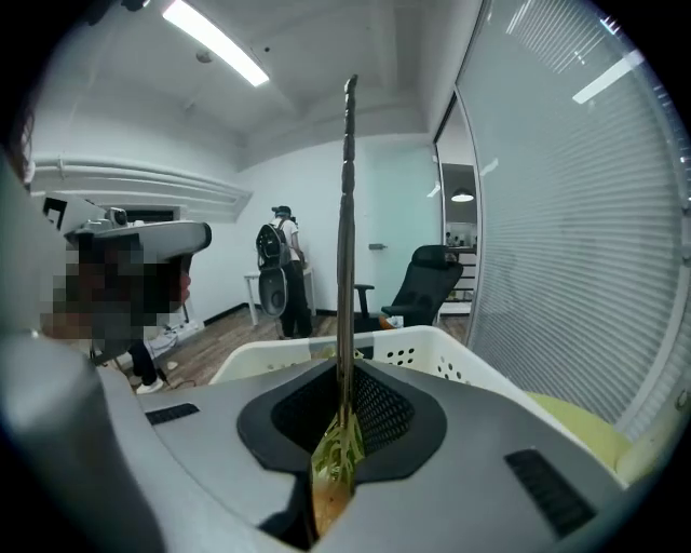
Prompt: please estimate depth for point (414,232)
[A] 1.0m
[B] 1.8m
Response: B

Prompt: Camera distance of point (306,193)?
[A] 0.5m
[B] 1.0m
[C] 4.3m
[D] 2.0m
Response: D

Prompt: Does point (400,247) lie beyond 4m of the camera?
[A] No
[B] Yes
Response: A

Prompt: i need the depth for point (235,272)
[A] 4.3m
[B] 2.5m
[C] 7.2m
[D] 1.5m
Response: B

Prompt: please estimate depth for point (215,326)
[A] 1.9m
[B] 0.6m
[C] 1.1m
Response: A

